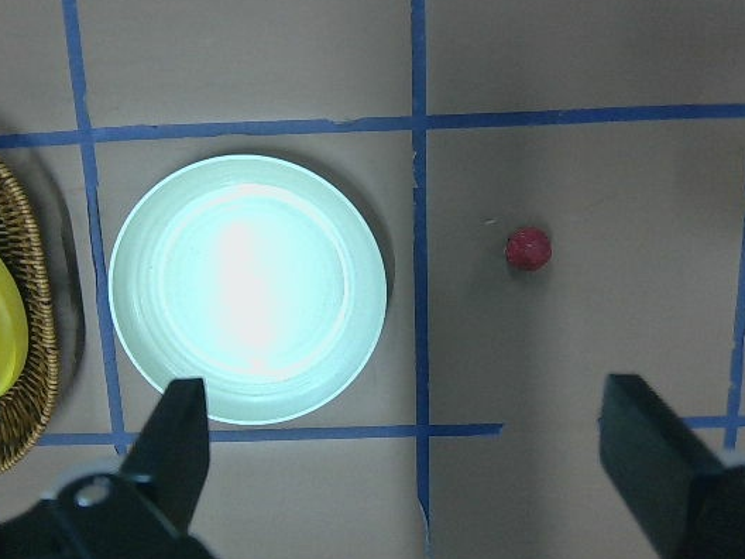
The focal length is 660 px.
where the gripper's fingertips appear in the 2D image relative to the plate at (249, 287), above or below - below
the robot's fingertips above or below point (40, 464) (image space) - above
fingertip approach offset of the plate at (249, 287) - 316 mm
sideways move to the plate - left 97 mm
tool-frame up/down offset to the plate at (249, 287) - down 66 mm
